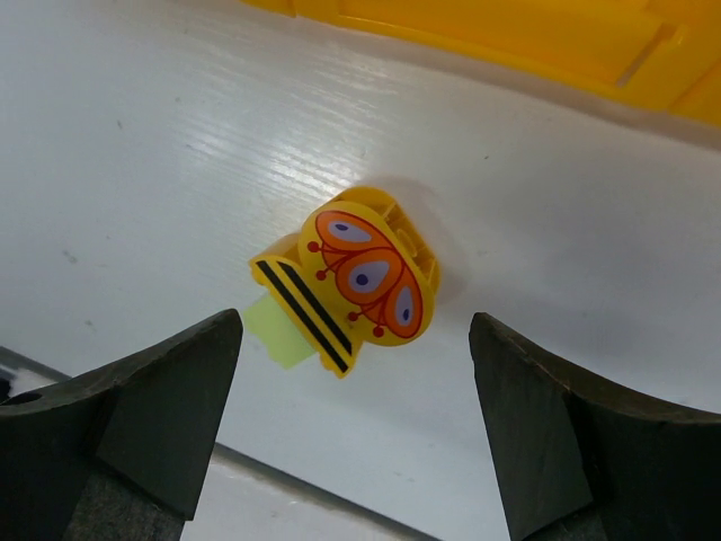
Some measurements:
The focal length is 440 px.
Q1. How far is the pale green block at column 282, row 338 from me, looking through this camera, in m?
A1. About 0.19 metres from the camera.

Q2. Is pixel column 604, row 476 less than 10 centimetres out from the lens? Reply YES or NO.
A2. YES

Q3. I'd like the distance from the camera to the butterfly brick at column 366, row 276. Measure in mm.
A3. Roughly 170 millimetres.

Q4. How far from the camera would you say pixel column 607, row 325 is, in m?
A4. Pixel column 607, row 325 sits about 0.19 metres away.

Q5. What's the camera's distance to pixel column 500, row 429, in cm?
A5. Looks like 11 centimetres.

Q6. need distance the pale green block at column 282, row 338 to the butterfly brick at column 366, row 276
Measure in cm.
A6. My estimate is 5 centimetres.

